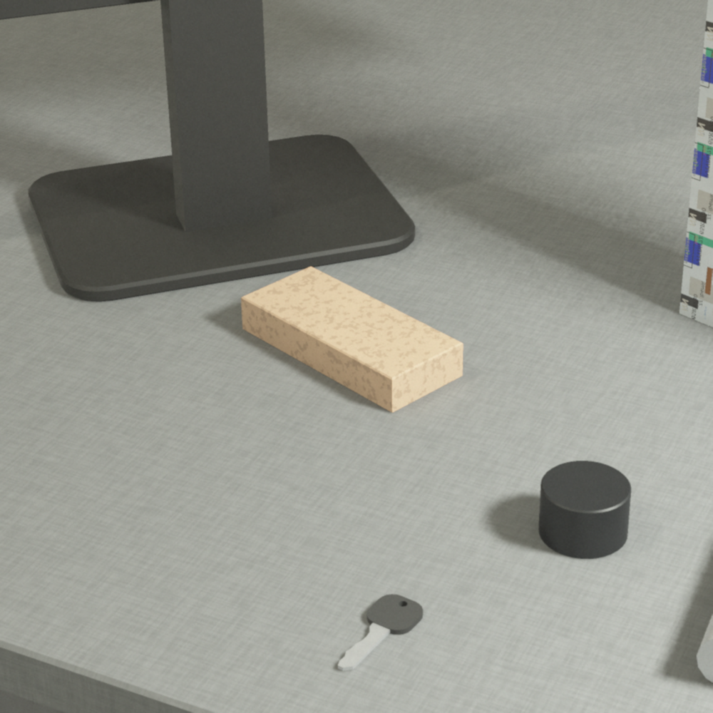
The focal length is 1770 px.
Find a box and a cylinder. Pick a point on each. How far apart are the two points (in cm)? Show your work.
Box: at (353, 338), depth ≈ 94.7 cm
Cylinder: at (584, 509), depth ≈ 80.1 cm
Offset in the image plane ≈ 13.1 cm
Depth offset = 94.7 − 80.1 = 14.6 cm
Distance = √(offset in the image plane² + depth offset²) = √(13.1² + 14.6²) = 19.6 cm
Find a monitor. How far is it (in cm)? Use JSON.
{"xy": [215, 177], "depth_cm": 107.1}
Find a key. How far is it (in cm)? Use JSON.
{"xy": [383, 624], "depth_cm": 77.2}
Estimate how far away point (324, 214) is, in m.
1.100
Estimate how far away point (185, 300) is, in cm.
103.0
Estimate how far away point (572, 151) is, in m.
1.199
